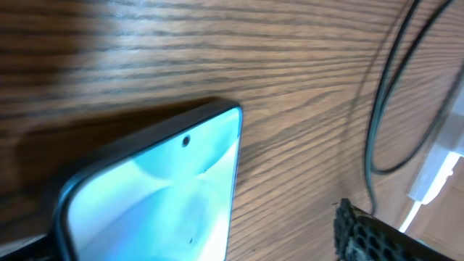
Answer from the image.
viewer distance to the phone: 8.0cm
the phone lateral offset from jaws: 2.9cm left
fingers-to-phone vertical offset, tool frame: 1.3cm up
